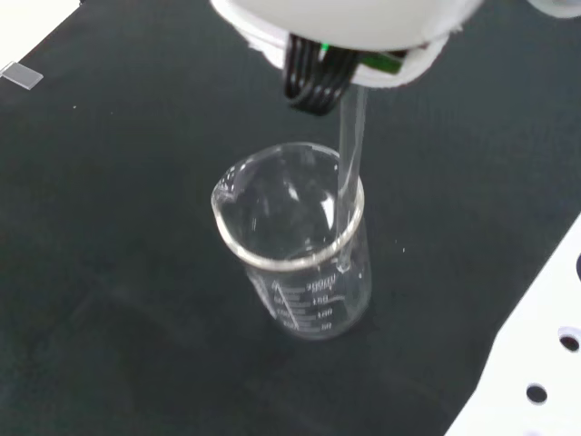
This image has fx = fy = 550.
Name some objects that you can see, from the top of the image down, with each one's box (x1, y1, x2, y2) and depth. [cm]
- white perforated plate: [0, 0, 79, 68]; 53.9 cm
- clear glass beaker: [212, 143, 371, 339]; 29.7 cm
- white perforated plate: [447, 215, 581, 436]; 28.3 cm

